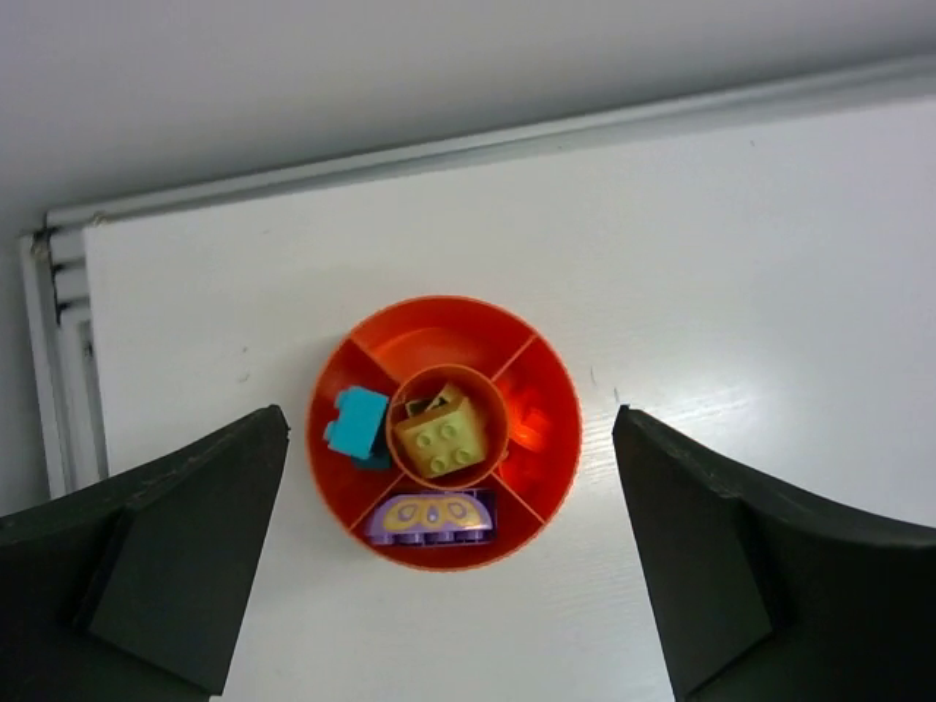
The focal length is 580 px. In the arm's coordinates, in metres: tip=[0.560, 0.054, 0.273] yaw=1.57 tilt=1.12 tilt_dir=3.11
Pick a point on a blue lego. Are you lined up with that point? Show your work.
Blue lego: at (356, 432)
Spot straight below the gripper: (439, 461)
Offset right in the image ≈ -0.041 m
Offset up in the image ≈ 0.013 m
Image right, in the arm's axes = (cos(yaw), sin(yaw)) = (cos(1.57), sin(1.57)) = (0.001, 1.000)
Image up, in the arm's axes = (-sin(yaw), cos(yaw)) = (-1.000, 0.001)
Move = offset right * image right + offset up * image up = -0.041 * (0.001, 1.000) + 0.013 * (-1.000, 0.001) = (-0.013, -0.041) m
Goal = tip + move = (0.560, 0.054) + (-0.013, -0.041) = (0.547, 0.013) m
Distance to move = sqrt((-0.013)^2 + (-0.041)^2) = 0.043 m
Lined up (within 0.02 m)? 0.043 >= 0.02, so no
